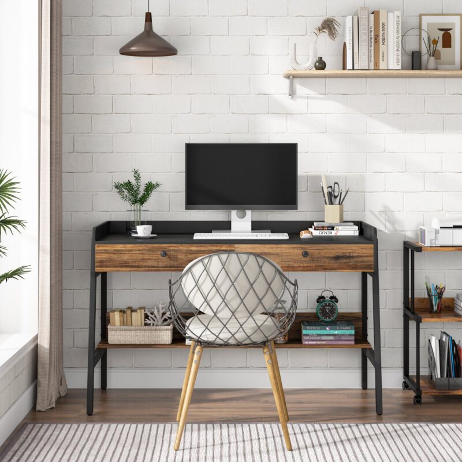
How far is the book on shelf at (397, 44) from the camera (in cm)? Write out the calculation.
Opposite edges: (397, 11), (397, 69)
Actual size ≈ 31.8 cm
Apparent size = 69 - 11 = 58 px
Focal length ≈ 590 px
Depth = focal length × actual size / apparent size = 590 × 31.8 / 58 = 323.5 cm
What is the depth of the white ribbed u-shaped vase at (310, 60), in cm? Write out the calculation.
Opposite edges: (289, 57), (316, 57)
Actual size ≈ 14.9 cm
Apparent size = 316 - 289 = 27 px
Depth = focal length × actual size / apparent size = 590 × 14.9 / 27 = 325.6 cm
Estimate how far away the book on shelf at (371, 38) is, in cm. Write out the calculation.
Opposite edges: (371, 13), (371, 69)
Actual size ≈ 30.5 cm
Apparent size = 69 - 13 = 56 px
Depth = focal length × actual size / apparent size = 590 × 30.5 / 56 = 321.3 cm
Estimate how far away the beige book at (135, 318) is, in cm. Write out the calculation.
Opposite edges: (134, 310), (135, 326)
Actual size ≈ 8.4 cm
Apparent size = √((135 - 134)² + (326 - 310)²) = 16 px
Depth = focal length × actual size / apparent size = 590 × 8.4 / 16 = 309.8 cm
